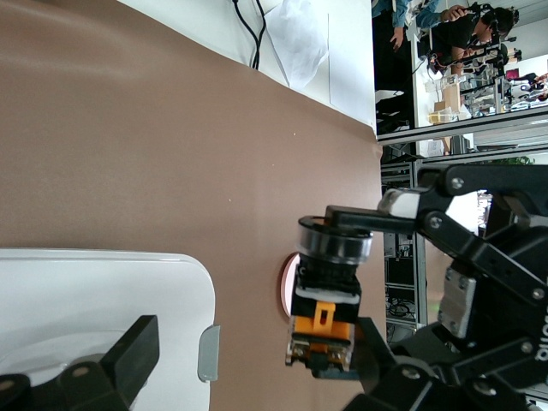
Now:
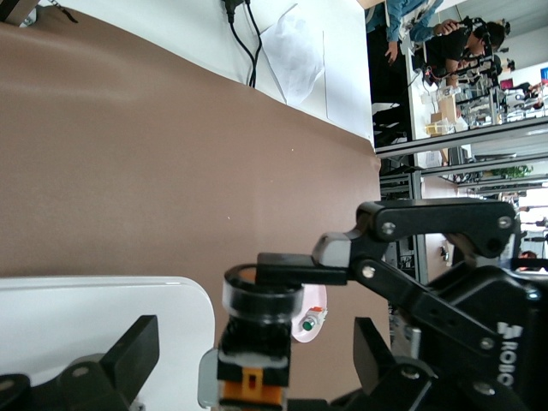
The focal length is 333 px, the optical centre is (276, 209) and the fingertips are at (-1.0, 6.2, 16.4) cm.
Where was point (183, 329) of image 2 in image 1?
[185, 306]
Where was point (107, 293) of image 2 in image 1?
[111, 267]
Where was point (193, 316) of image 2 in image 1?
[194, 295]
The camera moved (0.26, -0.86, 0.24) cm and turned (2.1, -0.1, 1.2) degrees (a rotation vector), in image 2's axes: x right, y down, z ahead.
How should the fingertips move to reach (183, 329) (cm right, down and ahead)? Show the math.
In image 1: (185, 306)
Lens distortion: small
Without the rotation = (185, 306) rotated by (-2.1, 0.1, -1.2) degrees = (187, 321)
Shift in y = 321 - 329 = -8 px, too small to triangulate
Depth ≈ 37.0 cm
Right of the camera = (x - centre x) · depth / focal length = (183 - 276) · 37.0 / 333 = -10.3 cm
Down from the camera = (y - centre y) · depth / focal length = (329 - 209) · 37.0 / 333 = 13.3 cm
Offset = (right, down, depth) - fingertips = (-10.3, 13.3, 37.0) - (-1.0, 6.2, 16.4) = (-9.3, 7.1, 20.6) cm
Between the fingers? no
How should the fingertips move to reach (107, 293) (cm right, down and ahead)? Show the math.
In image 1: (111, 267)
Lens distortion: small
Without the rotation = (111, 267) rotated by (-2.1, 0.1, -1.2) degrees = (112, 283)
Shift in y = 283 - 293 = -10 px
Pixels from centre = 283 - 209 = 74 px
Depth = (focal length · move down - pixels from centre · move ahead) / shift = (333 · (-0.86) - 74 · 0.24) / (-10) = (-286.38 - 17.76) / (-10) = -304.14 / (-10) = 30.4 cm
Right of the camera ≈ -15.6 cm
Down from the camera ≈ 7.8 cm
Offset = (right, down, depth) - fingertips = (-15.6, 7.8, 30.4) - (-1.0, 6.2, 16.4) = (-14.6, 1.6, 14.0) cm
Between the fingers? no
